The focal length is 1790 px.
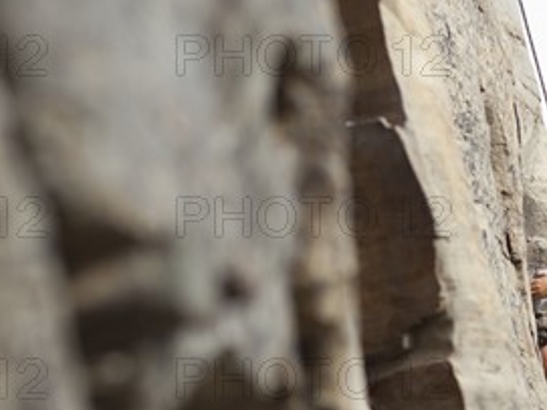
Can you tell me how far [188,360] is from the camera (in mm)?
4523

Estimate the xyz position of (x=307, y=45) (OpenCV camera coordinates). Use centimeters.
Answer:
(10, -47, 527)

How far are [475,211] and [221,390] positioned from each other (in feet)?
10.5

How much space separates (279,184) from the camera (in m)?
5.06

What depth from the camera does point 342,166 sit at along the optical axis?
5.48 metres

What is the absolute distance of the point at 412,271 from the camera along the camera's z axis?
23.7 ft

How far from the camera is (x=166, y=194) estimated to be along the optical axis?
4.37 metres

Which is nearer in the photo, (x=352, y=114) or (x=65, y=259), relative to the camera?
(x=65, y=259)

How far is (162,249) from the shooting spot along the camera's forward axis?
14.2 ft

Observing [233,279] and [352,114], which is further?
[352,114]

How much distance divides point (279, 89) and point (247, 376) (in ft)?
3.05

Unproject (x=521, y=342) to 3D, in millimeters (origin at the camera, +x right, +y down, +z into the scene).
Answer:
(1160, 641, 8289)

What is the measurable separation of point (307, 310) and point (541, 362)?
3.93 meters

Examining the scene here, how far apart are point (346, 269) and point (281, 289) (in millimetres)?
536

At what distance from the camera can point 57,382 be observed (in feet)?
13.6

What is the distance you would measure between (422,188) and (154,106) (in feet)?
9.18

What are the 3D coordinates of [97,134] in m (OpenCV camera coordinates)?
(-0.42, -0.17, 4.28)

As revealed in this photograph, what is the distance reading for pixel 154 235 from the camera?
4292 millimetres

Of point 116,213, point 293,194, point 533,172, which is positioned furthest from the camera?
point 533,172

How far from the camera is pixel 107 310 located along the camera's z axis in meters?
4.32

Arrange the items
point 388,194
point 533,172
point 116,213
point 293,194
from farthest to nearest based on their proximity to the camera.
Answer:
point 533,172 → point 388,194 → point 293,194 → point 116,213

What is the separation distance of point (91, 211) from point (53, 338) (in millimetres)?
315

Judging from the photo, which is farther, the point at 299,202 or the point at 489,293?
the point at 489,293
